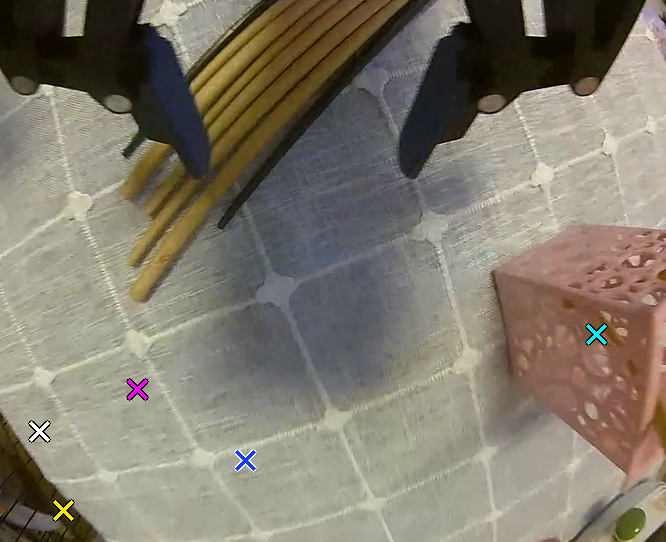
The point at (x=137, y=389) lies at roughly 145 mm from the camera.
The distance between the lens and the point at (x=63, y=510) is 144 mm.
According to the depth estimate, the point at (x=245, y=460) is 157 mm from the camera.
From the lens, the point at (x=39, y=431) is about 140 mm away.
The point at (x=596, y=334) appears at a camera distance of 90 mm.
